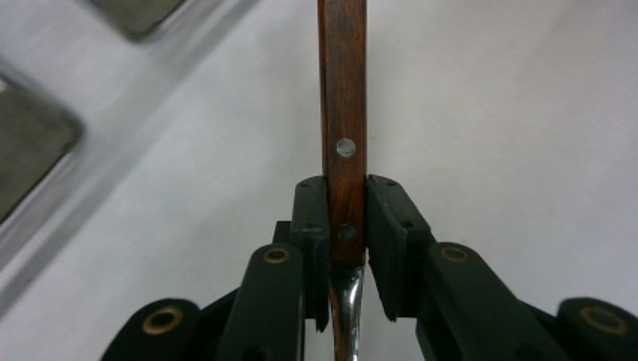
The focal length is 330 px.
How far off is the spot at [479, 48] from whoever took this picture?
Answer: around 14.7 centimeters
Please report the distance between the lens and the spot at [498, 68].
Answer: around 14.6 centimeters
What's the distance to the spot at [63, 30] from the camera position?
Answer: around 14.7 centimeters
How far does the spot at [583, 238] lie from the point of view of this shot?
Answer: around 13.2 centimeters
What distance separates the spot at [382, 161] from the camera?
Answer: around 13.7 centimeters
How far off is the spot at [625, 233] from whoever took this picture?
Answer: around 13.3 centimeters
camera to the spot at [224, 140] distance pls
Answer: around 13.8 centimeters
